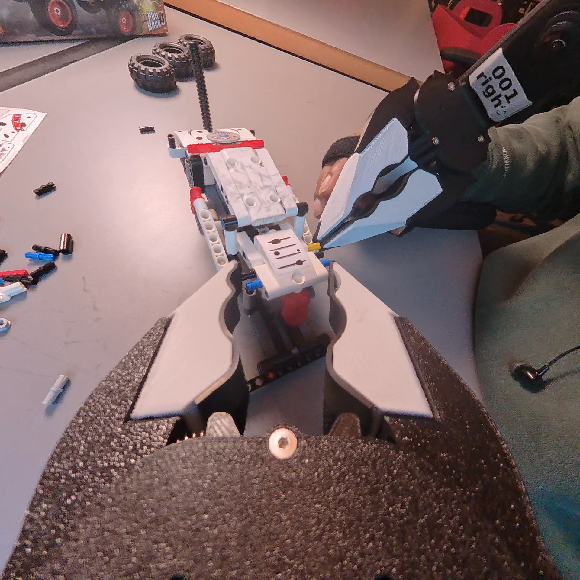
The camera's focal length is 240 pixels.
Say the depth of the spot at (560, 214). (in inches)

Depth: 12.1 inches.

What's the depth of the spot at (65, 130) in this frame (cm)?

Maybe 25.9 centimeters.

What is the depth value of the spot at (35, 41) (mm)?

Approximately 331 millimeters.

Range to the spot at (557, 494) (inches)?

The depth is 6.0 inches.

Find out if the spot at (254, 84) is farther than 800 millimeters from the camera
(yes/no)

No.

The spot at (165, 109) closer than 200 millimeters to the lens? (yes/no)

No.

